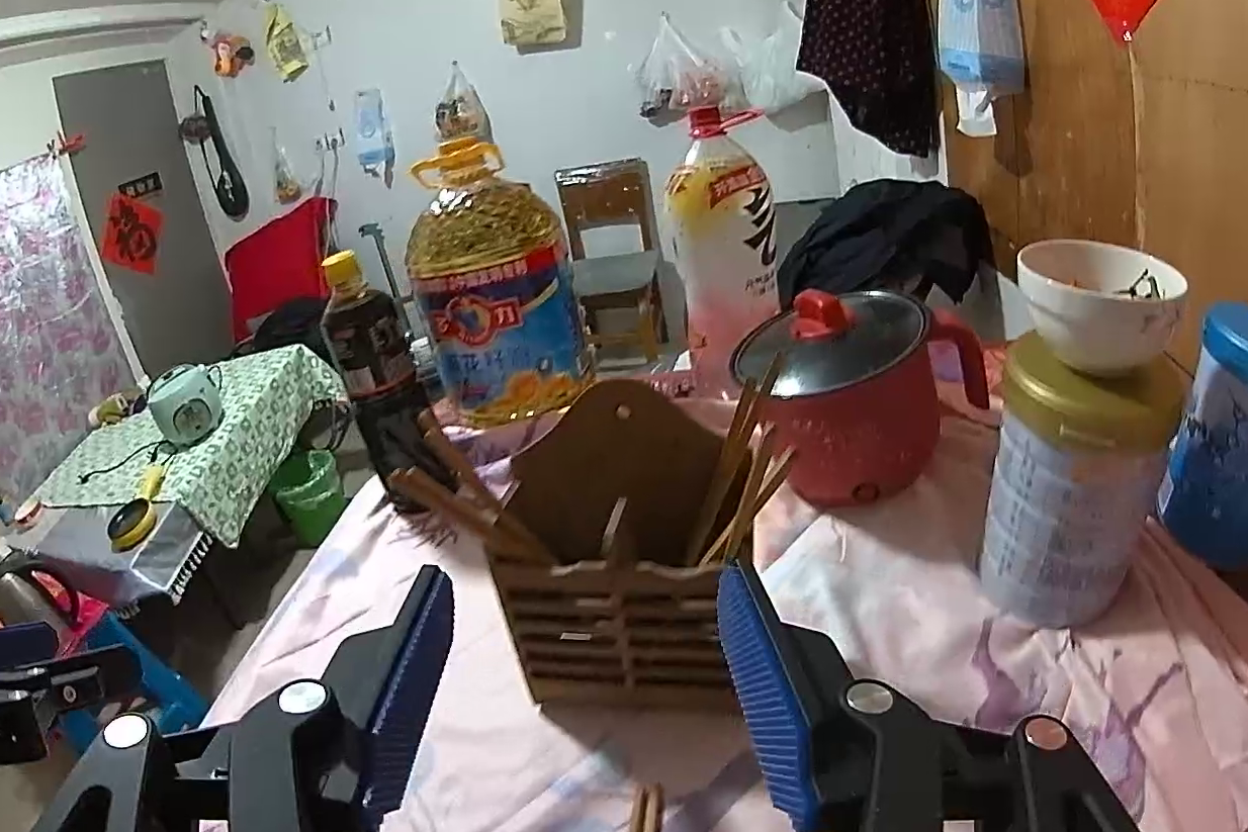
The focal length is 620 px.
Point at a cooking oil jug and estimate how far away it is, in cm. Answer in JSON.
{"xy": [498, 304], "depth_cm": 58.7}
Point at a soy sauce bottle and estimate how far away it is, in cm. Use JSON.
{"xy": [371, 370], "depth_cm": 55.0}
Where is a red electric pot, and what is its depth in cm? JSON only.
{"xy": [851, 403], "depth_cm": 41.5}
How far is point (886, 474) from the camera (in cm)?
44.9
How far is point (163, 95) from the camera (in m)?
2.294
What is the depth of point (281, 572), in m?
1.816
